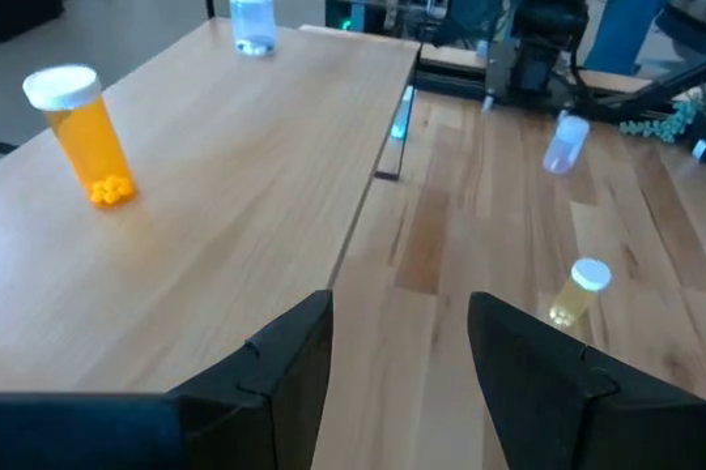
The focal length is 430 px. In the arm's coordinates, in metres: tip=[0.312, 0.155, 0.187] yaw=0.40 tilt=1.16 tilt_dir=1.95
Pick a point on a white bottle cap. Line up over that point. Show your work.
White bottle cap: at (63, 86)
Going straight down, the gripper lands at: (390, 412)
Gap right in the image ≈ -0.136 m
Gap up in the image ≈ 0.098 m
Image right, in the arm's axes = (cos(yaw), sin(yaw)) = (cos(0.40), sin(0.40)) = (0.921, 0.389)
Image up, in the arm's axes = (-sin(yaw), cos(yaw)) = (-0.389, 0.921)
Move = gap right · image right + gap up · image up = -0.136 · (0.921, 0.389) + 0.098 · (-0.389, 0.921) = (-0.163, 0.037) m
New position = tip + move = (0.312, 0.155) + (-0.163, 0.037) = (0.149, 0.192) m
Length of the move = √((-0.163)² + 0.037²) = 0.167 m
Already lined up (within 0.02 m)? 0.167 ≥ 0.02, so no
